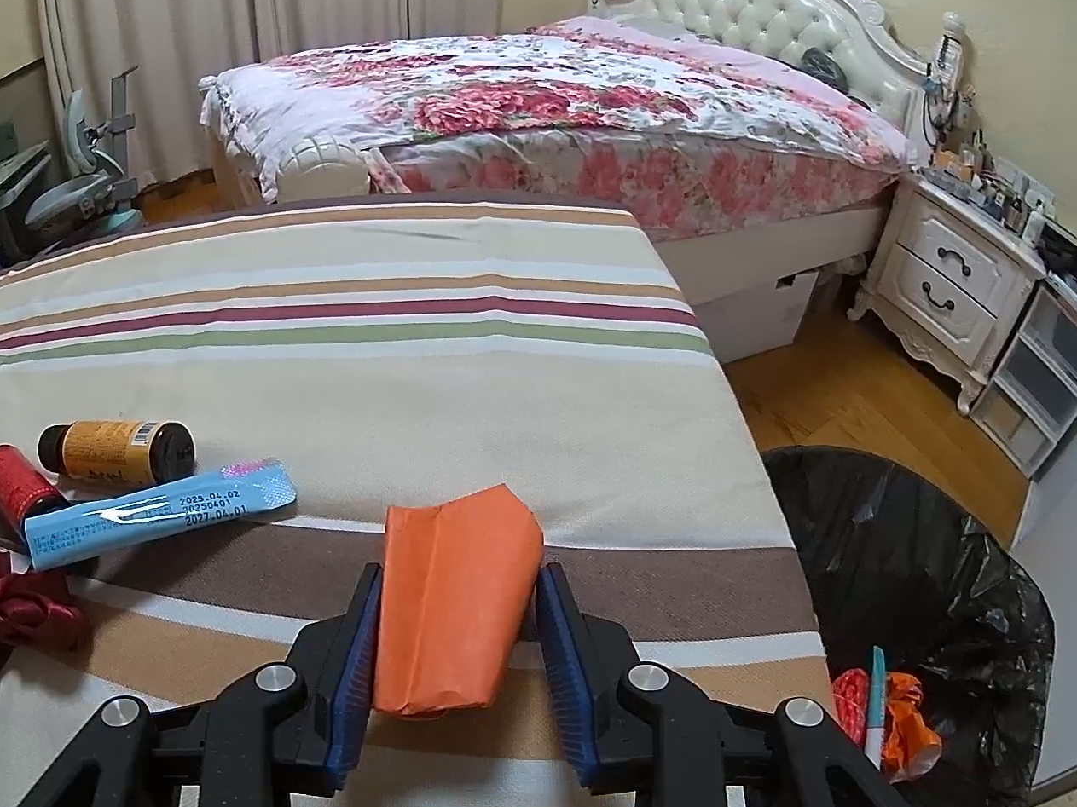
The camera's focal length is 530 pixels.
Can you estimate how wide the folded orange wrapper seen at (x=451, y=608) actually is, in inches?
Best guess: 1.3 in.
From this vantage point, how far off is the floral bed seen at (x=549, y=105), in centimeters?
About 57.7 cm.
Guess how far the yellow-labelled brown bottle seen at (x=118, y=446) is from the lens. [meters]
0.151 m.
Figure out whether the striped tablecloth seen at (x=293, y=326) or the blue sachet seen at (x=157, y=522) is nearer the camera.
The blue sachet.
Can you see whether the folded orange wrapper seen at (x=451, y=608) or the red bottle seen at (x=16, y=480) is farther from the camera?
Probably the red bottle.
